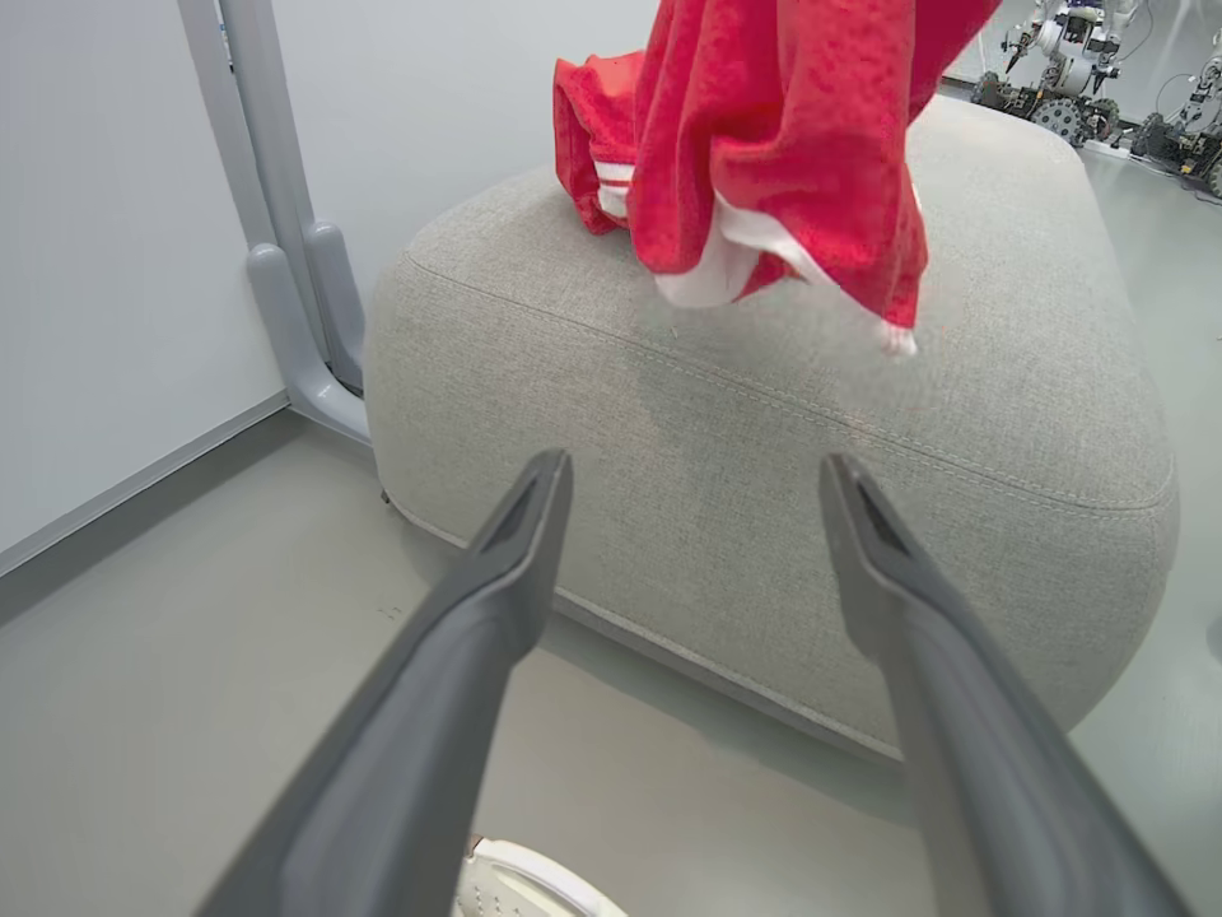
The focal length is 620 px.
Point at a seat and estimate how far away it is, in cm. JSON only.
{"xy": [755, 422], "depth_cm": 34.4}
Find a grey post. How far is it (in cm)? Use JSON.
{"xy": [284, 256], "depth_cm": 59.3}
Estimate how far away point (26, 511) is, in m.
0.472
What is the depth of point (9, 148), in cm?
38.9
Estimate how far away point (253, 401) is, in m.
0.630
